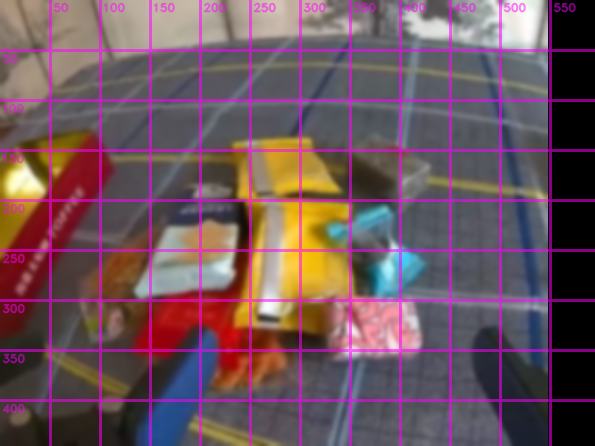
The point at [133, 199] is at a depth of 0.323 metres.
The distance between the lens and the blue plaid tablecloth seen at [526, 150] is 0.271 metres.
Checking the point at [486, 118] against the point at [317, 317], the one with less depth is the point at [317, 317].
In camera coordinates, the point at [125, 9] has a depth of 1.034 metres.
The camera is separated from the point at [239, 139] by 0.355 metres.
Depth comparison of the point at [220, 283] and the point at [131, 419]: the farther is the point at [220, 283].
